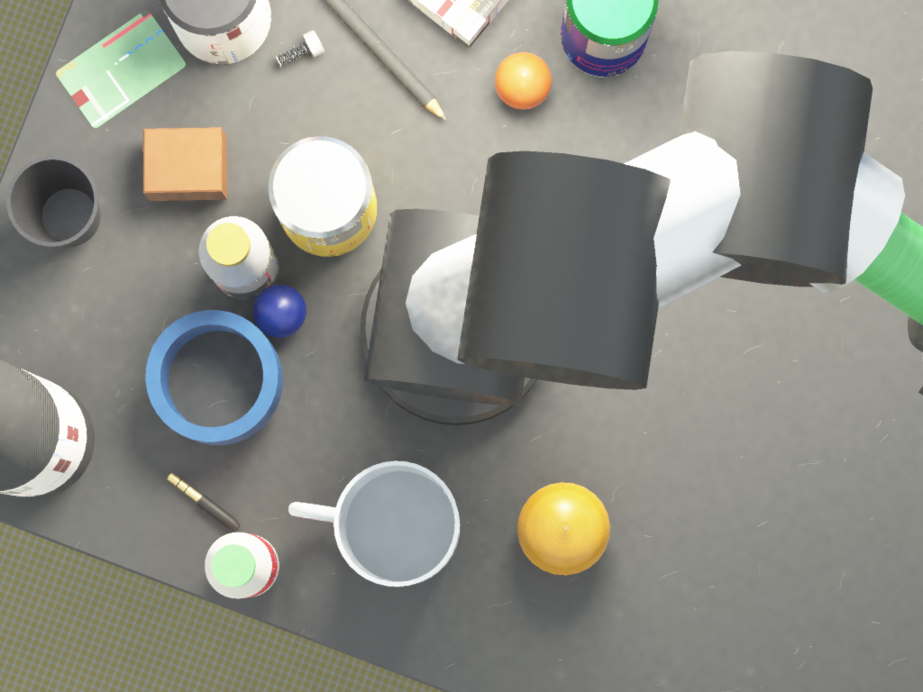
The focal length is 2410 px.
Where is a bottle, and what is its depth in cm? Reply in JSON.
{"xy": [242, 565], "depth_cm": 170.0}
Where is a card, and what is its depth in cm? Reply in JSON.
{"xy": [121, 68], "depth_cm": 184.6}
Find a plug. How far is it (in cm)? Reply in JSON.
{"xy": [205, 504], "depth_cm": 180.6}
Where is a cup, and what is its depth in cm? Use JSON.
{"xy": [54, 202], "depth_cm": 183.3}
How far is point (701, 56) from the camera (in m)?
1.41
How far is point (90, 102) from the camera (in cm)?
184.4
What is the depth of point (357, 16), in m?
1.84
